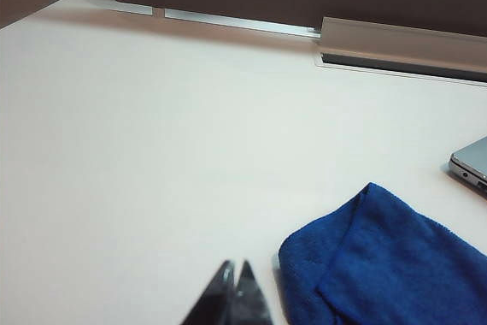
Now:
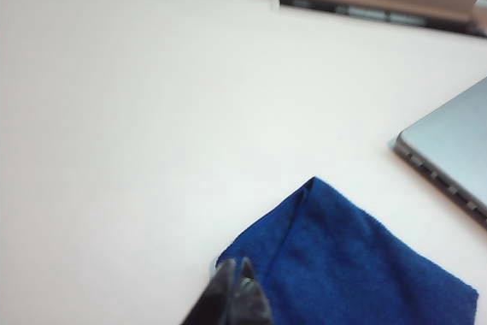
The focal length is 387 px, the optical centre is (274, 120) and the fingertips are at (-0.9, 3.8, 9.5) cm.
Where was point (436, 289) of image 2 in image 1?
out of view
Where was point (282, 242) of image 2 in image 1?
[342, 240]
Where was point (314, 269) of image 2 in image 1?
[378, 263]
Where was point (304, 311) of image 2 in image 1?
[372, 297]
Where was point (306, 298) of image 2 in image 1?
[372, 286]
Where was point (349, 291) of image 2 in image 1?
[416, 283]
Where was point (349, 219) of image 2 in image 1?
[409, 220]
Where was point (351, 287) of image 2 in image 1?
[419, 281]
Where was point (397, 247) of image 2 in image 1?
[463, 246]
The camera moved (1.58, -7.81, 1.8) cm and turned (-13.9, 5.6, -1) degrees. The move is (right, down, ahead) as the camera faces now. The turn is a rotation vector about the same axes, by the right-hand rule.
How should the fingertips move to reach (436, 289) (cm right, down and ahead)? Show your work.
Same point in image 1: out of view, so can't triangulate
Depth by eye ≈ 29.1 cm
Right of the camera ≈ 12.0 cm
Down from the camera ≈ 12.6 cm
Offset = (right, down, depth) - fingertips = (12.0, 12.6, 29.1) - (-0.9, 3.8, 9.5) = (12.9, 8.8, 19.6) cm
Between the fingers? no
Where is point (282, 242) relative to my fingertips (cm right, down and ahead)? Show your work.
Same point in image 1: (342, 240)
Lens distortion: small
With the camera's turn undone = (342, 240) rotated by (13.9, -5.6, 1) degrees = (300, 142)
Shift in y = 142 - 242 = -100 px
Pixels from centre = 142 - 120 = 22 px
Depth = (focal length × move down - pixels from centre × move ahead) / shift = (387 × (-7.81) - 22 × 1.8) / (-100) = (-3022.47 - 39.6) / (-100) = -3062.07 / (-100) = 30.6 cm
Right of the camera = (x - centre x) × depth / focal length = (282 - 274) × 30.6 / 387 = 0.6 cm
Down from the camera = (y - centre y) × depth / focal length = (242 - 120) × 30.6 / 387 = 9.6 cm
Offset = (right, down, depth) - fingertips = (0.6, 9.6, 30.6) - (-0.9, 3.8, 9.5) = (1.5, 5.8, 21.1) cm
Between the fingers? no
